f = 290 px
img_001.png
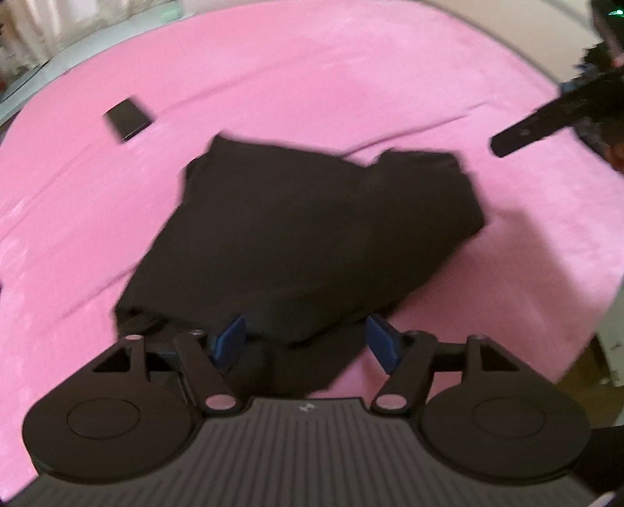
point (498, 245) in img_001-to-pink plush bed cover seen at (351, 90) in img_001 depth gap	5.6 inches.
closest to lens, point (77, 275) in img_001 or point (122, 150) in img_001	Point (77, 275) in img_001.
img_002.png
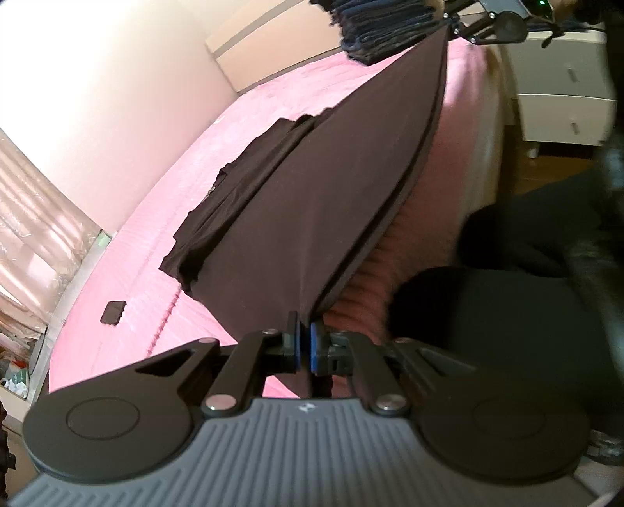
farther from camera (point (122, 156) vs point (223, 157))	Point (122, 156).
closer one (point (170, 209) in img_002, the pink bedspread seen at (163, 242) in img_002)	The pink bedspread seen at (163, 242) in img_002.
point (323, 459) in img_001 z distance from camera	1.7 inches.
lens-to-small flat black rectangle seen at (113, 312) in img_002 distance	27.0 inches.
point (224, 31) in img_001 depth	23.7 inches.
